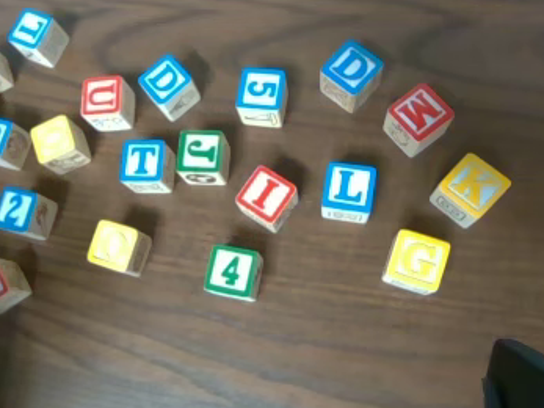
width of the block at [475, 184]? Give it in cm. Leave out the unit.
3.8

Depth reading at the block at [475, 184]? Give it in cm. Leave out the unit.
30.1

